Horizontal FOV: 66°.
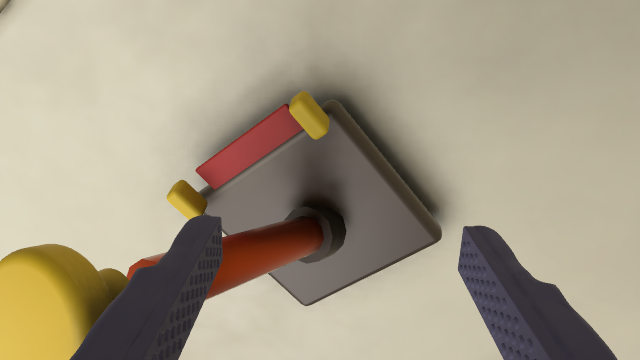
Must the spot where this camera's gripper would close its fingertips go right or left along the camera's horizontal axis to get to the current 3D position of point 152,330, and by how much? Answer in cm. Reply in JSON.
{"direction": "left", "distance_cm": 4.3}

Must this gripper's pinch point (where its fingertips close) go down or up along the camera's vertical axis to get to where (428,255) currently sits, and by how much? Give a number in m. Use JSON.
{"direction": "down", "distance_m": 0.029}

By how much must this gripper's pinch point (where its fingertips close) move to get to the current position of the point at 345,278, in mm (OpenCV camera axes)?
(9, 41, 145)

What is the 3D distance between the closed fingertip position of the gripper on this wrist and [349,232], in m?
0.125

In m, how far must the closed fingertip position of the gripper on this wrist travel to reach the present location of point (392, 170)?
0.113

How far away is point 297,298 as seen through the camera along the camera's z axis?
1.069 ft

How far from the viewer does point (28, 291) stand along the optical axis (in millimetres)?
125

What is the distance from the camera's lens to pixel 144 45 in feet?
0.857

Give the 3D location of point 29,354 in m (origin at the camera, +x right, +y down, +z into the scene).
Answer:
(-0.075, 0.045, 0.126)

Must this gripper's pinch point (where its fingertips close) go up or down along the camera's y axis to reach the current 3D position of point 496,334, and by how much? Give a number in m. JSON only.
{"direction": "down", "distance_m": 0.019}

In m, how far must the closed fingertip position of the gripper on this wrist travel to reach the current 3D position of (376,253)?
0.136

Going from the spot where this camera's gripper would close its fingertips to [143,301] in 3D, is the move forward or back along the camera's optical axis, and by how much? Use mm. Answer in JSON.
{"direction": "back", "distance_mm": 55}

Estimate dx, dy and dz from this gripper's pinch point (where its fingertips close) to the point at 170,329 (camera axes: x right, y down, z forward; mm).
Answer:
(-42, 13, -54)

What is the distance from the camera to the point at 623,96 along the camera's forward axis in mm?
254

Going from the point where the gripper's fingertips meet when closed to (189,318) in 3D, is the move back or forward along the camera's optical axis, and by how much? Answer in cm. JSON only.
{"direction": "back", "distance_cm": 3.9}

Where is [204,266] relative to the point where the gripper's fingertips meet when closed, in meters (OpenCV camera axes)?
(-0.040, 0.003, -0.026)

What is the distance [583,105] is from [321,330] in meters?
0.238

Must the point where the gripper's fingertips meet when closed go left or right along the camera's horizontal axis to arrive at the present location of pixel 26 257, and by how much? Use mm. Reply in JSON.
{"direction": "left", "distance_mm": 83}

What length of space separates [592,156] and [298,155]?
6.49 inches

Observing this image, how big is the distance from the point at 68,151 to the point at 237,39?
135mm
